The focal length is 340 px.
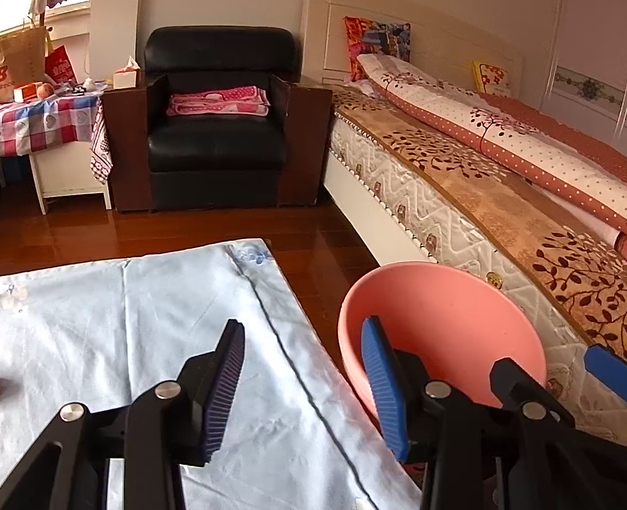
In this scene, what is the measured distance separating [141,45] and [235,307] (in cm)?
181.7

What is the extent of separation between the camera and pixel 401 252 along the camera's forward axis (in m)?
0.959

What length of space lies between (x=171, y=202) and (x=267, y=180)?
1.375 ft

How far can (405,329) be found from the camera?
42.0cm

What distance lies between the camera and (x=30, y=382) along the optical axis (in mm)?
209

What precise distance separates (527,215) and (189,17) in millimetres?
1841

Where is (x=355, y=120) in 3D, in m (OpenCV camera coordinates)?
(0.154, -0.477, 1.125)

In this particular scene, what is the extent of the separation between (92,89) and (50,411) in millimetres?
1391

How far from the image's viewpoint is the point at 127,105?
1015mm

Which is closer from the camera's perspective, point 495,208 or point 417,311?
point 417,311

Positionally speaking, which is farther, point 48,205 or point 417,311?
point 48,205

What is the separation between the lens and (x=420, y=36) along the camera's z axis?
1651 mm

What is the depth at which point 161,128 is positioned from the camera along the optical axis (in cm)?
116.7

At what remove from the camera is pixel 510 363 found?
0.128 m

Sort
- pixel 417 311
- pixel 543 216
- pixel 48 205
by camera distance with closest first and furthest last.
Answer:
pixel 417 311 → pixel 543 216 → pixel 48 205

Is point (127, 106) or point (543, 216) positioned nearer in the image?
point (543, 216)

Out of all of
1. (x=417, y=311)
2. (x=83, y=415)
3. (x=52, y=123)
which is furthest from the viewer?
(x=52, y=123)

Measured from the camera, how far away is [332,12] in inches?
58.74

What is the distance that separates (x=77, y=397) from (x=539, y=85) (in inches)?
132.34

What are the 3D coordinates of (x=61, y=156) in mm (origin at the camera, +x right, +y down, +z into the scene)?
(-1072, -411, 1089)

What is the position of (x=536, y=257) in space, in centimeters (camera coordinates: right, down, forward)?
(40.5, 0.8, 51.4)

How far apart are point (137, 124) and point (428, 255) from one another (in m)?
1.104

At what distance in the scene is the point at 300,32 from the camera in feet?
5.286
